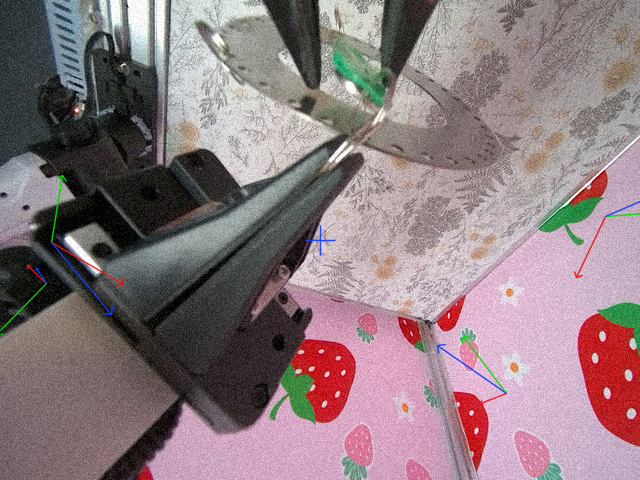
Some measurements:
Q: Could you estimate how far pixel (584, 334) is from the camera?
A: 0.432 meters
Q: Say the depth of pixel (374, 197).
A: 0.502 meters
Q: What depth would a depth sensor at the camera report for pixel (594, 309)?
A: 0.425 meters
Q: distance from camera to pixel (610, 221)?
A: 0.427 meters
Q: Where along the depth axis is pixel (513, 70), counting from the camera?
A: 0.349 meters
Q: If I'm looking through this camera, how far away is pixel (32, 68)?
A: 0.404 meters
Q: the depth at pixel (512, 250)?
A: 0.579 meters
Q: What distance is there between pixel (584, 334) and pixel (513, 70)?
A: 0.437 meters
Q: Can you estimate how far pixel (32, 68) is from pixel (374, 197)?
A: 0.527 meters
